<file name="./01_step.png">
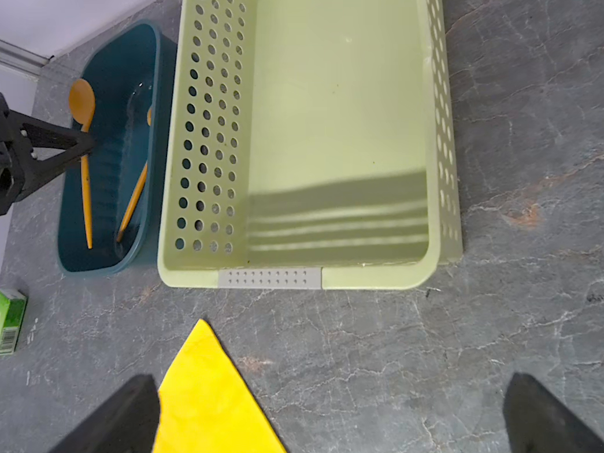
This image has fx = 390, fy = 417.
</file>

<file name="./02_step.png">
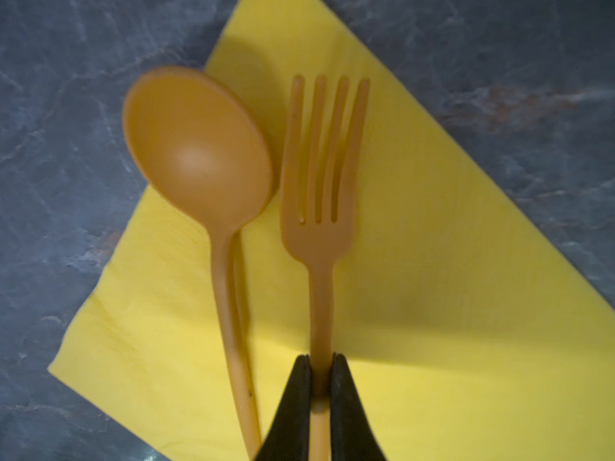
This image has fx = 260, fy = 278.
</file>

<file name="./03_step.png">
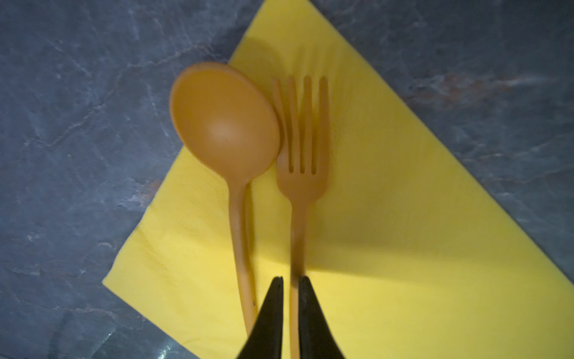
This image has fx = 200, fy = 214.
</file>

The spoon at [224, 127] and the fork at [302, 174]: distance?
0.035 metres.
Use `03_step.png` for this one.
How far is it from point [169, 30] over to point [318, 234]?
0.102 metres.
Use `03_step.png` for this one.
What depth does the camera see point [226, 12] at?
0.074 metres.
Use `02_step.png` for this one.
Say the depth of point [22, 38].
0.085 metres.
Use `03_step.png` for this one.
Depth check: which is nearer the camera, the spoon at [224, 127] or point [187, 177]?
The spoon at [224, 127].
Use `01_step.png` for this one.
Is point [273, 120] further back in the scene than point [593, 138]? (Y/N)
Y.
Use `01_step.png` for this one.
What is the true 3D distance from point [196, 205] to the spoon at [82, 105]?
0.195 metres.
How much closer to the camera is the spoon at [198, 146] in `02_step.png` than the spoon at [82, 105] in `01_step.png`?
0.350 metres.
